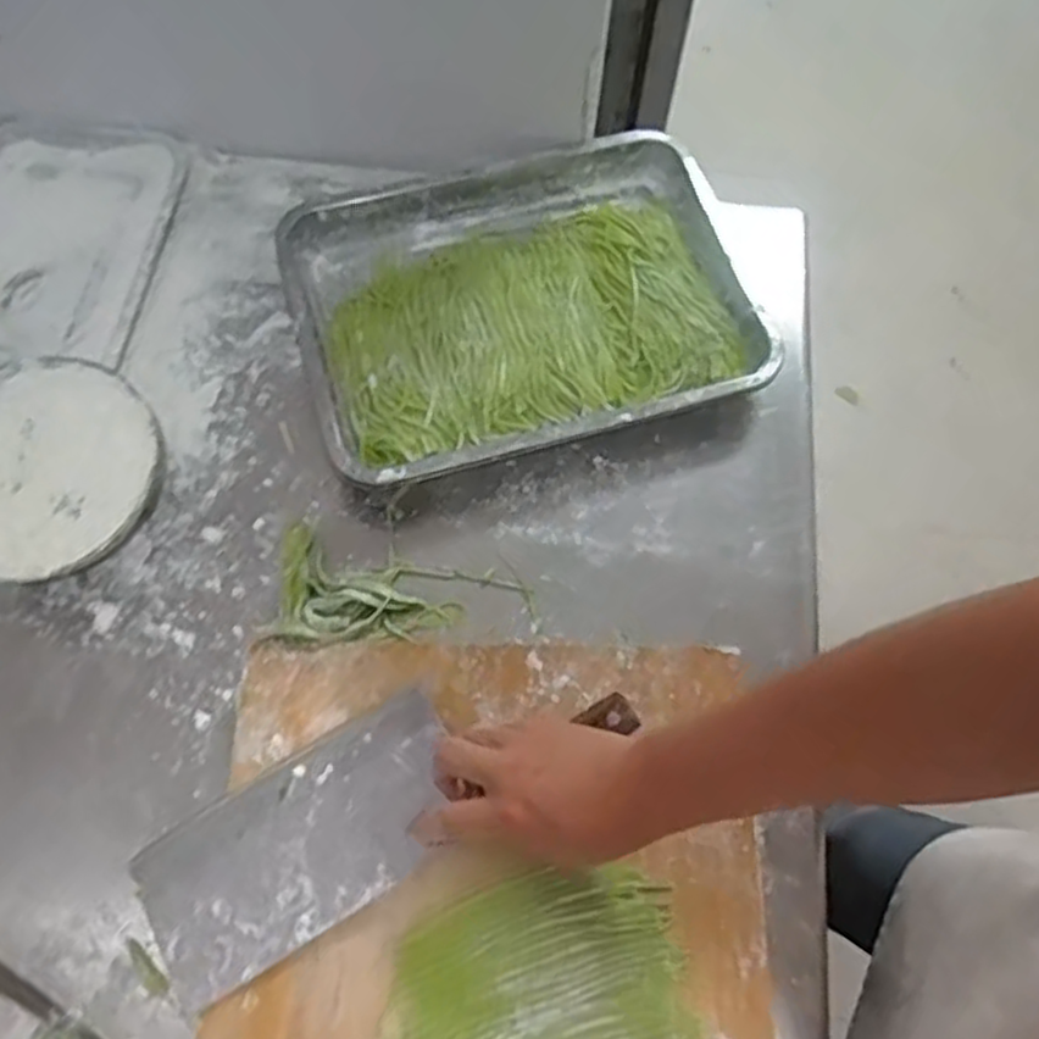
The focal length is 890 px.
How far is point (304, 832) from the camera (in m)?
0.598
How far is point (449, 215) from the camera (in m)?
0.762
